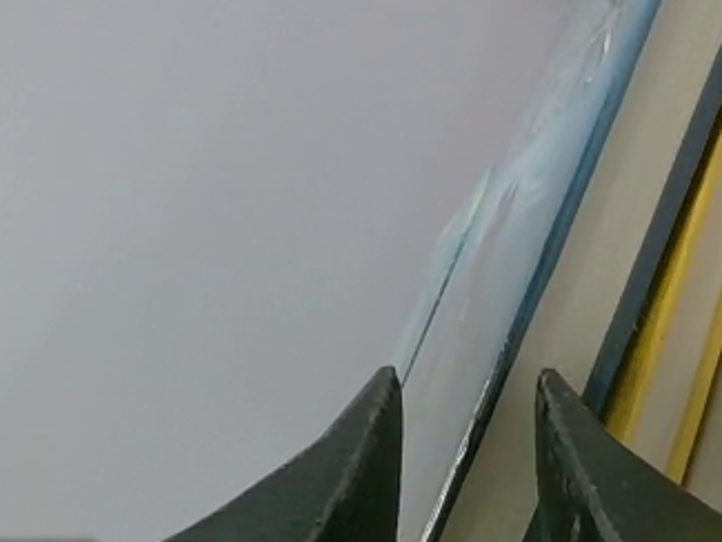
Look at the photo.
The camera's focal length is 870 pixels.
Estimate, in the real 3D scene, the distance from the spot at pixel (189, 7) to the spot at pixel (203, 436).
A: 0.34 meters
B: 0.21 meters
A
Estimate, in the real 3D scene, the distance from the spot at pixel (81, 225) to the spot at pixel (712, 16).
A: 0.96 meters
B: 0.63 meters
B
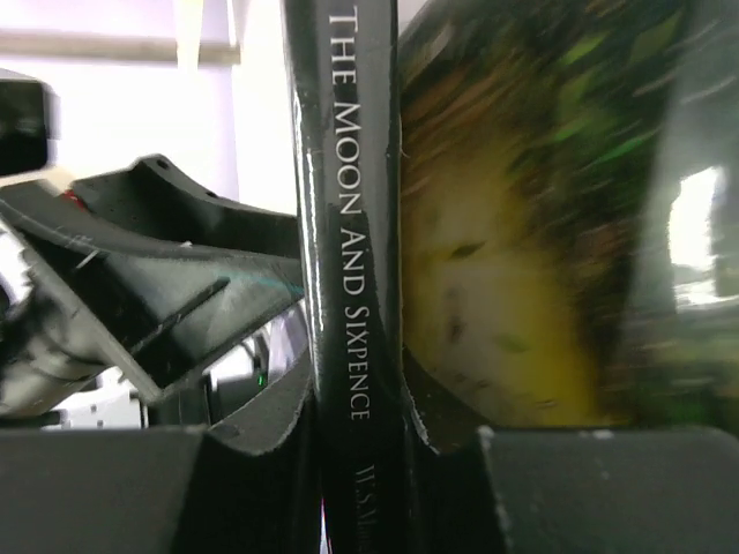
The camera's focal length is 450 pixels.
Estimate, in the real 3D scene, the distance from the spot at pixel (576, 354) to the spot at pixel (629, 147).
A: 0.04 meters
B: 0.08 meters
A
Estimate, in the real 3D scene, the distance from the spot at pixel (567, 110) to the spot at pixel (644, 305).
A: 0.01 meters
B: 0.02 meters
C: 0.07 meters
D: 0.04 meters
D
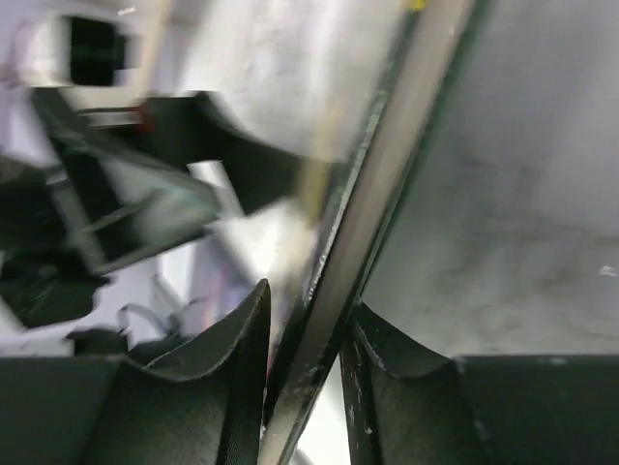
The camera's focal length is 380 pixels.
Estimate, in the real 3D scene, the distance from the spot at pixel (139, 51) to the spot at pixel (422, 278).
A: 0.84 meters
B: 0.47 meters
B
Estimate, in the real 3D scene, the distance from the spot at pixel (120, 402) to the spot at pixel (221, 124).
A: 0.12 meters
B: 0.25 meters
B
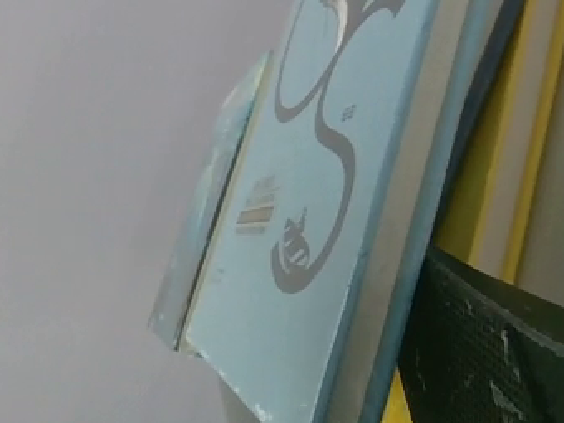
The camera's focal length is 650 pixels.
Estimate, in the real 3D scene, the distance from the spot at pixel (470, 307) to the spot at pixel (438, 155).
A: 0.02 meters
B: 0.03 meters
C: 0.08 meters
B
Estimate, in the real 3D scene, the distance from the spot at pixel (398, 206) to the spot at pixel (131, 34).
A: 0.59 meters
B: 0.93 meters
A
